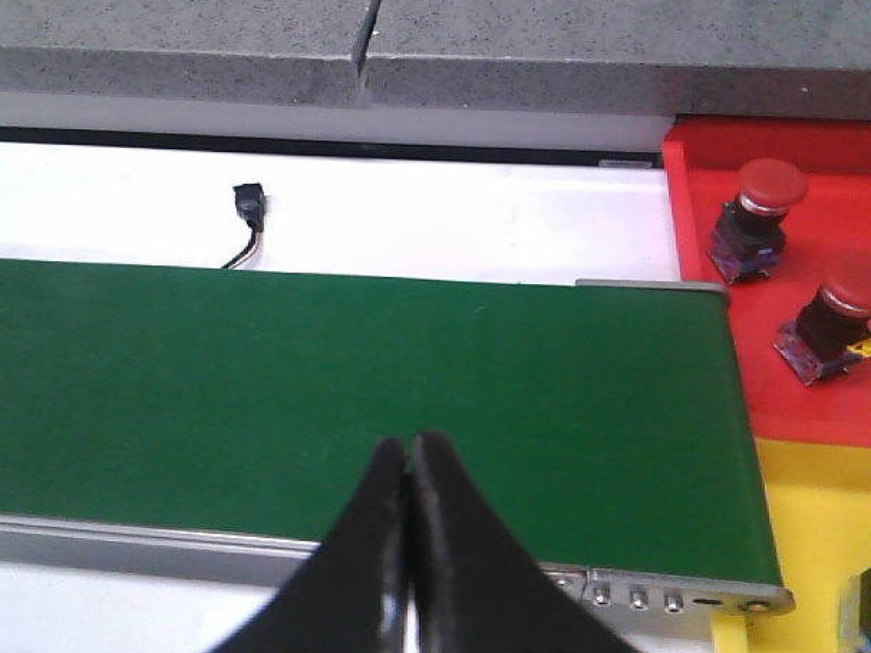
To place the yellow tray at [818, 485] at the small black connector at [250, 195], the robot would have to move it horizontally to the left in the image.
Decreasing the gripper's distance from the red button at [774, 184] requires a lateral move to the right.
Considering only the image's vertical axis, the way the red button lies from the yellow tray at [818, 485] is up.
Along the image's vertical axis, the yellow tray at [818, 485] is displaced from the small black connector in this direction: down.
